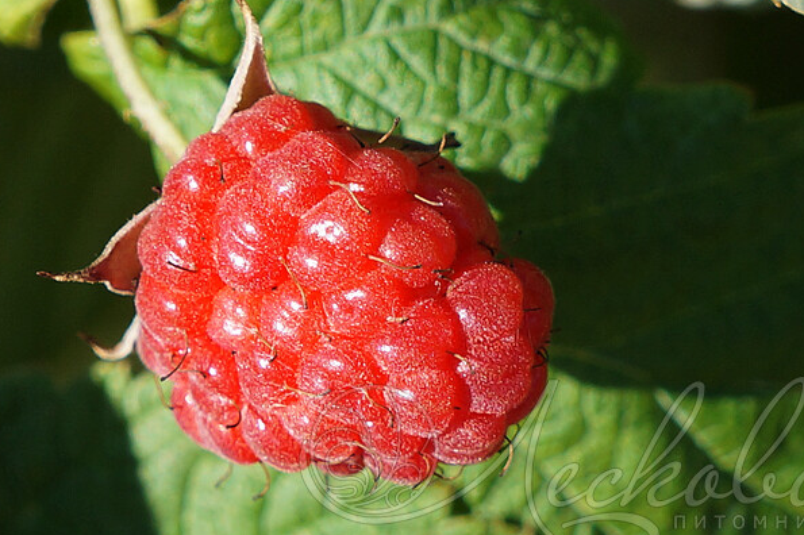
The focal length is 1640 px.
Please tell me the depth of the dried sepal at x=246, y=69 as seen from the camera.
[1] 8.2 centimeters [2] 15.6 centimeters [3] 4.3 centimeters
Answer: [1] 8.2 centimeters
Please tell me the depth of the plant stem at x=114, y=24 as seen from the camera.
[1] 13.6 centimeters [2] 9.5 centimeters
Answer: [2] 9.5 centimeters
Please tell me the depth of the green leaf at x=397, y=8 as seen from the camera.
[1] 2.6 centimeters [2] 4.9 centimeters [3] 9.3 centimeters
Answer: [3] 9.3 centimeters
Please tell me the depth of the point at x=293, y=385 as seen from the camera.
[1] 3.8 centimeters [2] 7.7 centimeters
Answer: [2] 7.7 centimeters
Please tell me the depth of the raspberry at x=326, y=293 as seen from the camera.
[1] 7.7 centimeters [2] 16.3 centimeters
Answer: [1] 7.7 centimeters
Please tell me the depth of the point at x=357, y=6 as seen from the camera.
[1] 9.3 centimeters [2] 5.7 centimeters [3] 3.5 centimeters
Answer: [1] 9.3 centimeters
